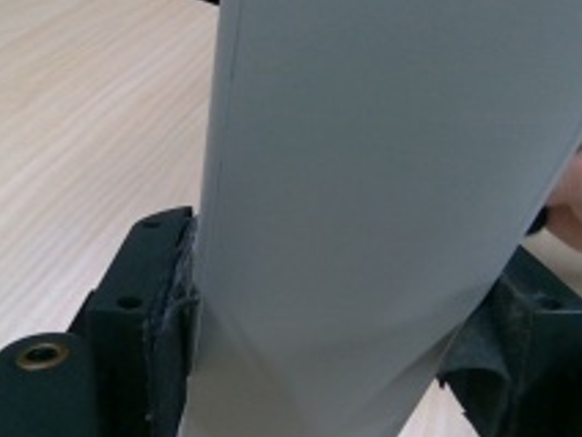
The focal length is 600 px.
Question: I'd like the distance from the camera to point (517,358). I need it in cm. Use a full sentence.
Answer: Seen from the camera, point (517,358) lies at a depth of 7.9 cm.

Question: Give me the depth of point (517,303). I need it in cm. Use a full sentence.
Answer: From where the picture was taken, point (517,303) is about 8.0 cm away.

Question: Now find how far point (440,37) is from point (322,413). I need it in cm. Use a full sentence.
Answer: Point (322,413) and point (440,37) sit about 6.6 cm from each other.

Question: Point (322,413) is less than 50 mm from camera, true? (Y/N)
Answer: N

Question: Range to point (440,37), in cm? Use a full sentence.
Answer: The estimated depth of point (440,37) from the camera is 6.3 cm.

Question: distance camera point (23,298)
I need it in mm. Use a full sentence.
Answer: From the lens, point (23,298) is about 309 mm away.

